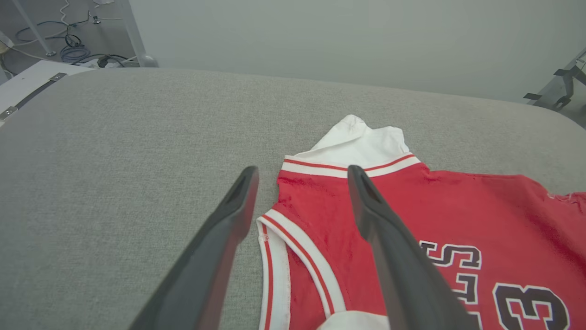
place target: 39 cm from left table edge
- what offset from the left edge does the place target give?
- 39 cm
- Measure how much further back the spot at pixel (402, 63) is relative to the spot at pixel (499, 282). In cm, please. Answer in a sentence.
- Depth difference is 39.0 cm.
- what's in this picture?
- A red and white jersey-style garment with lettering lies on a gray surface, with two dark gripper fingers in the foreground.
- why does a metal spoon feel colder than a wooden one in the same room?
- Metal conducts heat away from your hand faster than wood does.
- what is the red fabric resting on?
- The red fabric is lying on a gray tabletop-like surface.
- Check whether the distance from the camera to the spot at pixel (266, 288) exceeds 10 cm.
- yes
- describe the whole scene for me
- A wide gray surface with rounded corners fills most of the view, and a red garment with white striped trim and white lettering is spread on its right side. Two blurry dark gripper fingers reach in from the bottom. Behind the surface there is a pale wall or panel, with some loose cables at the top left.
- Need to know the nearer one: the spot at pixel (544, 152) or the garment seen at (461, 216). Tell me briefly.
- the garment seen at (461, 216)
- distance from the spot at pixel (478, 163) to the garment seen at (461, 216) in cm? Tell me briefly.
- 11.0 cm
